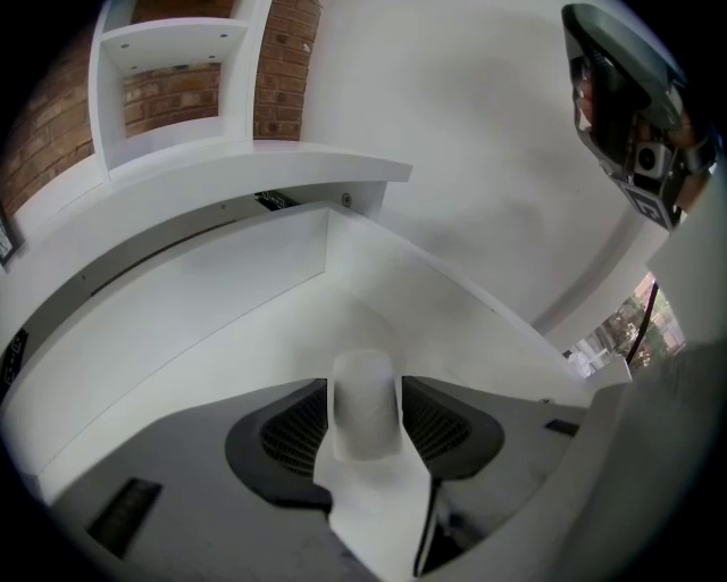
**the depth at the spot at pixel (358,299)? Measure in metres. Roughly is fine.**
0.18

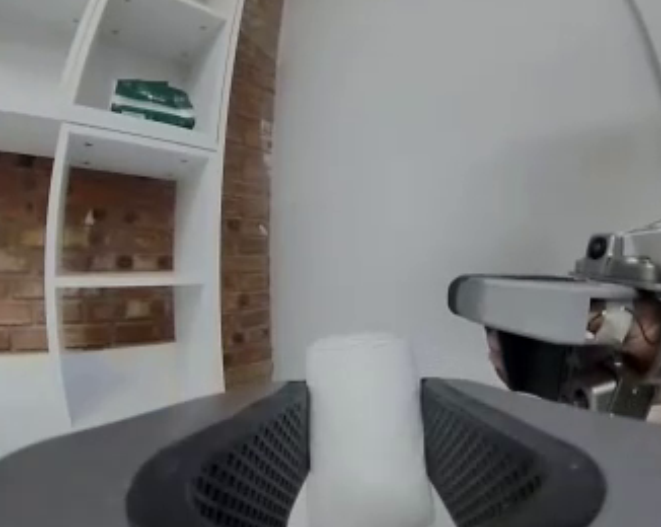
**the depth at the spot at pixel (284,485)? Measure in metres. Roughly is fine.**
0.10

